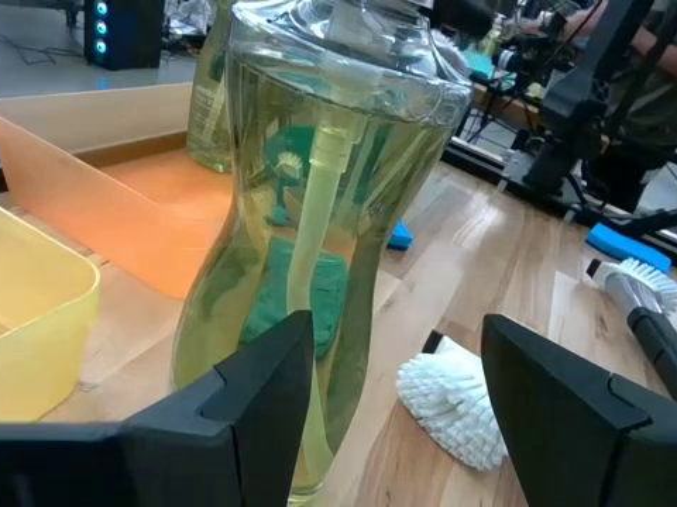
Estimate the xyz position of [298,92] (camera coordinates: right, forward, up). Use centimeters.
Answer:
(-0.9, 10.0, 3.5)

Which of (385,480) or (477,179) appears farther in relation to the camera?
(477,179)

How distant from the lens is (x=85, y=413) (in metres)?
0.23

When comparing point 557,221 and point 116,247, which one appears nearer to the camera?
point 116,247

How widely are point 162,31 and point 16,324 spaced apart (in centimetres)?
371.5

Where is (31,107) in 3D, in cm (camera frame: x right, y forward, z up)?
(-22.7, 35.0, 10.8)

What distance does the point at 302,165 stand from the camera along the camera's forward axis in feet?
0.36

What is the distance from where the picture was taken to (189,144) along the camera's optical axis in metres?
0.47

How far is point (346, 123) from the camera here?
4.05 inches

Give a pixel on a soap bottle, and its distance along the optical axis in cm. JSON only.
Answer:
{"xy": [322, 211], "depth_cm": 11.4}

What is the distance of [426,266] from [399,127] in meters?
0.35

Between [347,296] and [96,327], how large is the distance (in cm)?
20.1

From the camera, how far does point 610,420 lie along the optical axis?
5.8 centimetres

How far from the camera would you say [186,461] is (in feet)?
0.15

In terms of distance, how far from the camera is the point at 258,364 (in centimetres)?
7.7

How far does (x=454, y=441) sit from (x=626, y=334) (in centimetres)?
28.6

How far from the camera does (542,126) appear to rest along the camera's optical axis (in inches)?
27.06

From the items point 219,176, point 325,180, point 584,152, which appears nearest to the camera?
point 325,180
